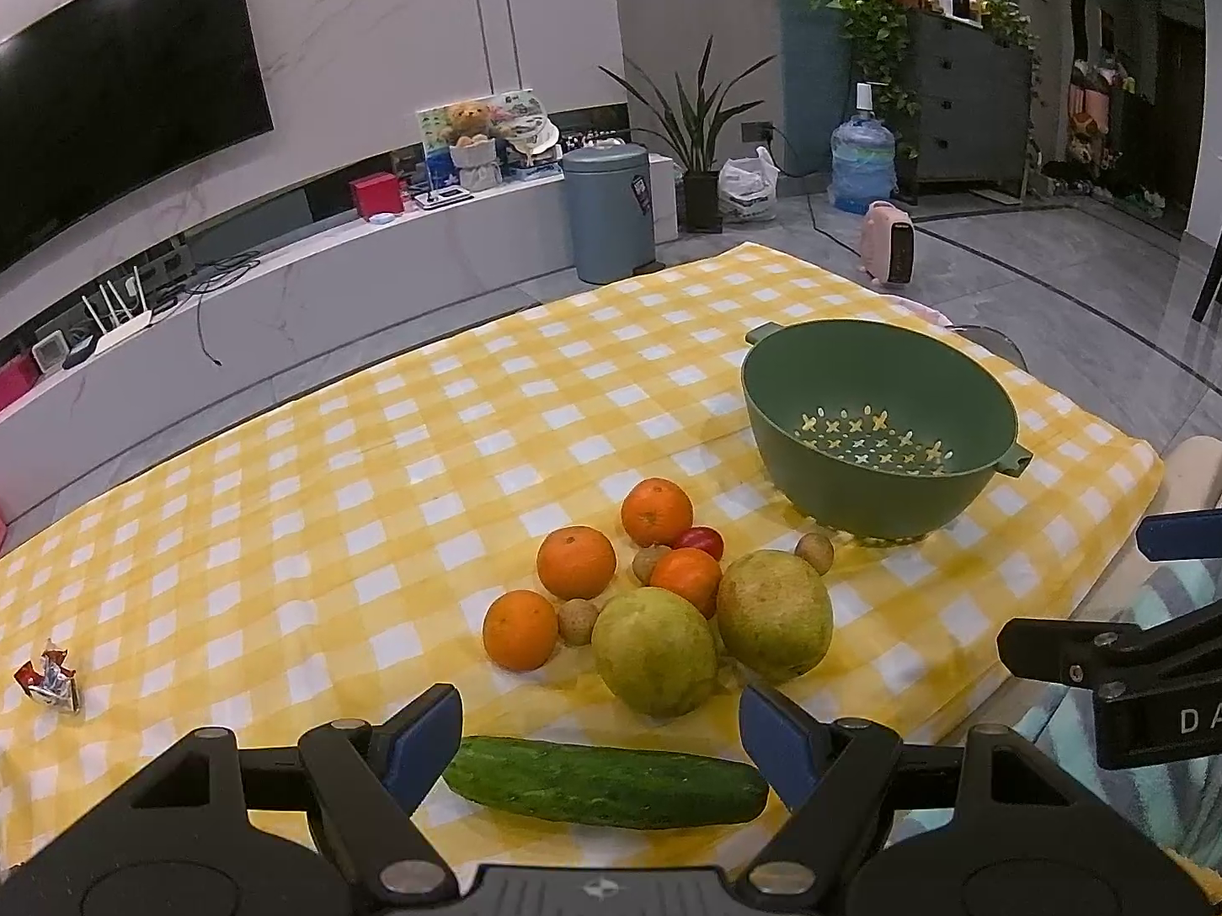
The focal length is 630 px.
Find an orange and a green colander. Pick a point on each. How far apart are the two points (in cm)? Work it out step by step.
Orange: pixel (576, 558), depth ≈ 36.8 cm
Green colander: pixel (880, 429), depth ≈ 46.9 cm
Gap in the image plane ≈ 26.3 cm
Depth gap = 46.9 − 36.8 = 10.1 cm
Distance = √(gap in the image plane² + depth gap²) = √(26.3² + 10.1²) = 28.2 cm
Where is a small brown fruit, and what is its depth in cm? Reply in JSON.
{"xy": [576, 615], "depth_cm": 35.3}
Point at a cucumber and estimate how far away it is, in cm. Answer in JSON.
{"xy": [566, 783], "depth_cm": 26.7}
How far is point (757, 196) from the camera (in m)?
2.016
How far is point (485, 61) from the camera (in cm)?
153.6
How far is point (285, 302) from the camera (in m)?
1.512
